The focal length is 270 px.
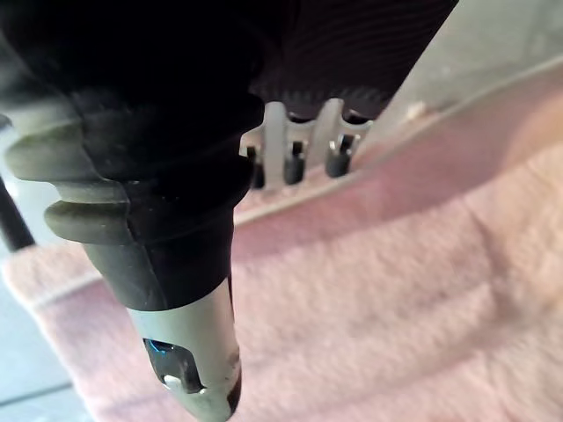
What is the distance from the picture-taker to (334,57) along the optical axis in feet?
0.234

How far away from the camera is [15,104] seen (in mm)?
40

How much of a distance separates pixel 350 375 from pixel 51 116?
239mm

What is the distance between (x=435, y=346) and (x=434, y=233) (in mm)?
88

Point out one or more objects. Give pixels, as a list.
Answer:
- towel [388, 298]

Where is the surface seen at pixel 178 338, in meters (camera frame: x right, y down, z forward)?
(-0.025, 0.030, 0.069)

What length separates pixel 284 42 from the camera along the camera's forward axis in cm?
6.0

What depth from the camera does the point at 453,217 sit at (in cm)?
21.2

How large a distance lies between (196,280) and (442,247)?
21.2 cm

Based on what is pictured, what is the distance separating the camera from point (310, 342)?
0.215 meters

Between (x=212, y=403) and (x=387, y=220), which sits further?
(x=387, y=220)

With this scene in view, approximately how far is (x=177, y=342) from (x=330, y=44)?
3.39 inches

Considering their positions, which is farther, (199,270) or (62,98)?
(199,270)

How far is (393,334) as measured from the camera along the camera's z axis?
0.209 metres

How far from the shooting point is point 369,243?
0.215m

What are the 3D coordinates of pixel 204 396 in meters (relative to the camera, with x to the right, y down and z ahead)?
(-0.023, 0.056, 0.086)

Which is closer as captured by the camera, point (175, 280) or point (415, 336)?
point (175, 280)

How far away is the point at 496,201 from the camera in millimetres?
213
